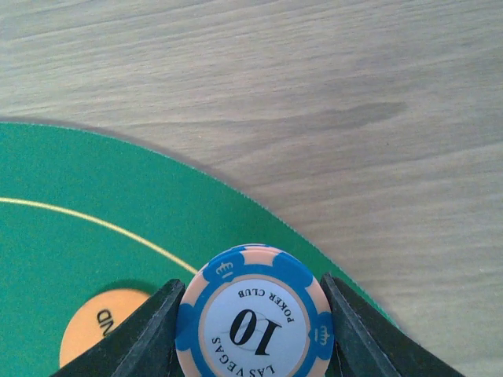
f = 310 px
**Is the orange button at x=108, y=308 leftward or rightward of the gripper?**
left

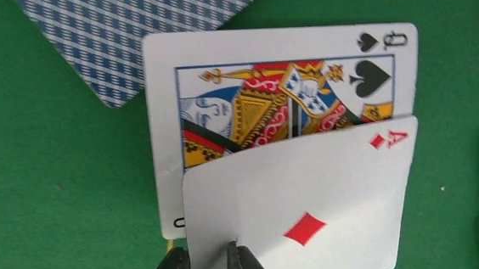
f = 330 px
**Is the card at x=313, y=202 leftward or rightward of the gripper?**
right

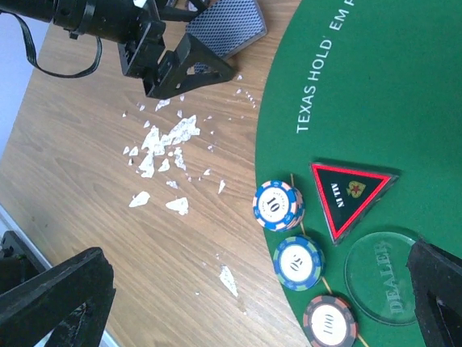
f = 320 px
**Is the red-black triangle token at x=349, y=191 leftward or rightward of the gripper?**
right

